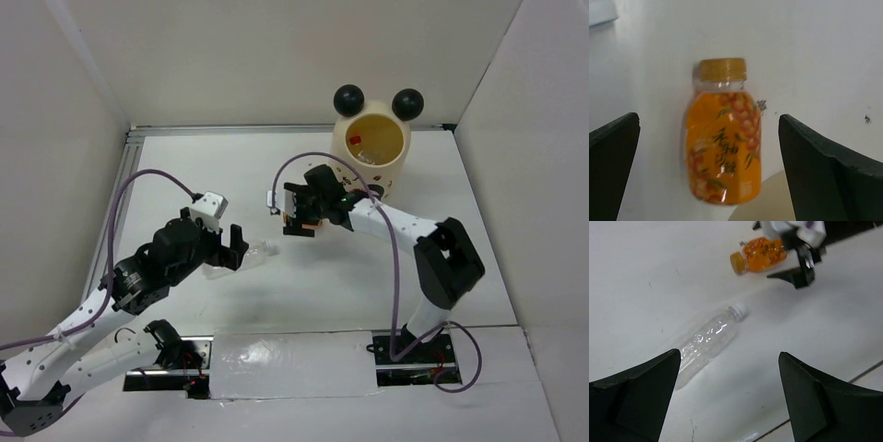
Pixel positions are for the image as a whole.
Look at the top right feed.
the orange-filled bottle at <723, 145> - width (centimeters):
6.4
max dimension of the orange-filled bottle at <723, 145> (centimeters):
11.5
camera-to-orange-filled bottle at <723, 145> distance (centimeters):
20.4
